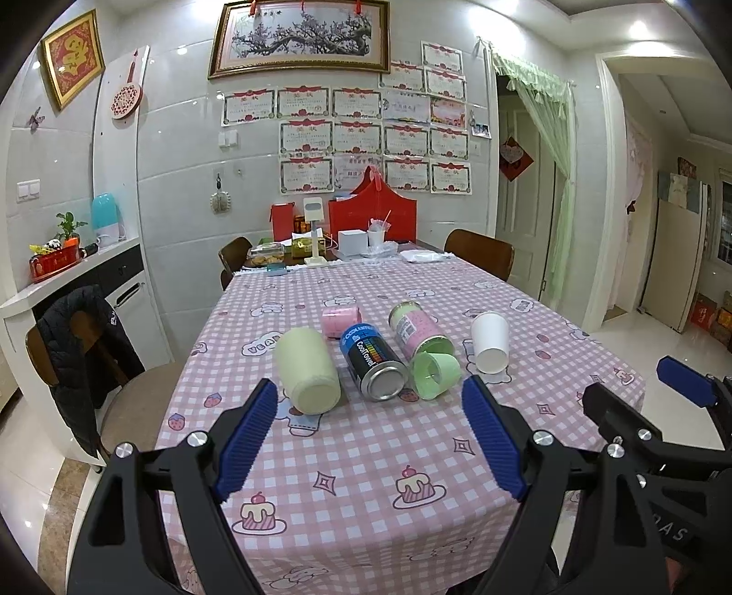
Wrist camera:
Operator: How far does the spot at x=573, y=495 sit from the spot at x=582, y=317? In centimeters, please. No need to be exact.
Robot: Approximately 225 cm
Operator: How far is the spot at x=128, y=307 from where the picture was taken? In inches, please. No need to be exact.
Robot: Approximately 39 in
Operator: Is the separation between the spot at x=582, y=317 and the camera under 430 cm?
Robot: Yep
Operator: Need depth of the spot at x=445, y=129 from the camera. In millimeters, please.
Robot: Approximately 1349 mm
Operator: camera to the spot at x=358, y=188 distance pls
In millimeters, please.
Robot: Approximately 1361 mm
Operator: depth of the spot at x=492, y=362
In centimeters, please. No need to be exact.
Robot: Approximately 39 cm
